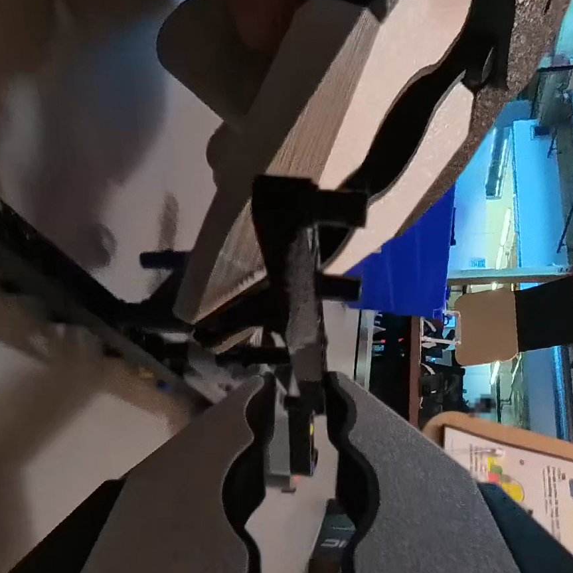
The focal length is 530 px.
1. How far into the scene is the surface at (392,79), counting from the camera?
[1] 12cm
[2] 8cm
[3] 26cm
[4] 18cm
1
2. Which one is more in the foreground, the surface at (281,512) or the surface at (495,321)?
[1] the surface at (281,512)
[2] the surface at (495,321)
1
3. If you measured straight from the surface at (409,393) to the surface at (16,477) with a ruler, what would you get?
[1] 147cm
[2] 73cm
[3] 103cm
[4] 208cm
4
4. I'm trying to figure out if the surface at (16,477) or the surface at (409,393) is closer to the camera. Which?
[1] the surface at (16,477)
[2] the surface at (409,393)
1
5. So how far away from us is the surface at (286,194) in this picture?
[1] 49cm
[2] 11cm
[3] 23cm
2
